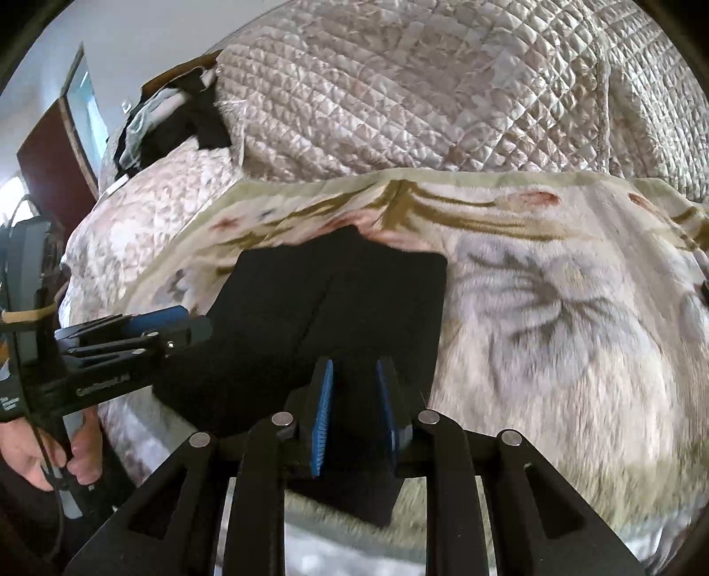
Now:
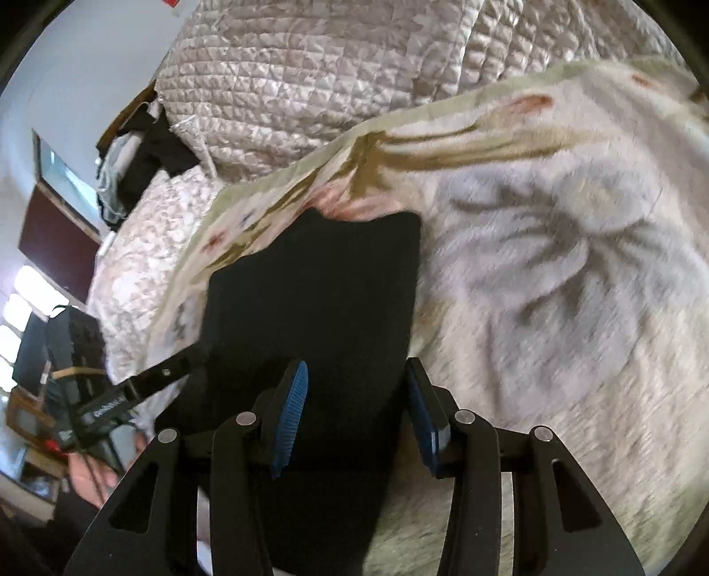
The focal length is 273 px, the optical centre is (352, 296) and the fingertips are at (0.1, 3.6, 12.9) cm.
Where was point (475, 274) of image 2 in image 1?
[484, 307]
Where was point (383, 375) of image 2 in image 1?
[410, 370]
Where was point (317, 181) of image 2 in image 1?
[349, 205]
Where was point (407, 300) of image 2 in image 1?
[437, 316]
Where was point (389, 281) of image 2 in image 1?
[423, 296]
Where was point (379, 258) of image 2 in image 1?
[416, 279]
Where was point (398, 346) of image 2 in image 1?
[428, 345]
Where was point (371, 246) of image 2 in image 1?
[409, 269]
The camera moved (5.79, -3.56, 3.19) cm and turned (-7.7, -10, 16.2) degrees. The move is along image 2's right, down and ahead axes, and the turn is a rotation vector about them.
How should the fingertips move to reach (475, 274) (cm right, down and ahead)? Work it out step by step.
Same point in image 1: (484, 307)
Lens distortion: too large to triangulate
Estimated depth ≈ 13.1 cm
Right of the camera ≈ 6.4 cm
Down from the camera ≈ -1.2 cm
From the fingertips = (right, down, depth) − fingertips = (6.4, -1.2, 13.1) − (0.1, 3.6, 12.9) = (6.3, -4.8, 0.2) cm
Between the fingers? no
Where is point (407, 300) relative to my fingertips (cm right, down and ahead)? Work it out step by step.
Same point in image 1: (437, 316)
Lens distortion: small
Corrected for the turn = (437, 316) rotated by (7.7, 10, -16.2) degrees = (490, 246)
Shift in x = 490 − 407 = 83 px
Pixels from centre = 490 − 352 = 138 px
Depth = (focal length × move right − pixels from centre × move ahead) / shift = (273 × 5.79 − 138 × 3.19) / 83 = (1580.67 − 440.22) / 83 = 1140.45 / 83 = 13.7 cm
Right of the camera = (x − centre x) × depth / focal length = (407 − 352) × 13.7 / 273 = 2.8 cm
Down from the camera = (y − centre y) × depth / focal length = (300 − 296) × 13.7 / 273 = 0.2 cm
From the fingertips = (right, down, depth) − fingertips = (2.8, 0.2, 13.7) − (0.1, 3.6, 12.9) = (2.7, -3.4, 0.8) cm
Between the fingers? no
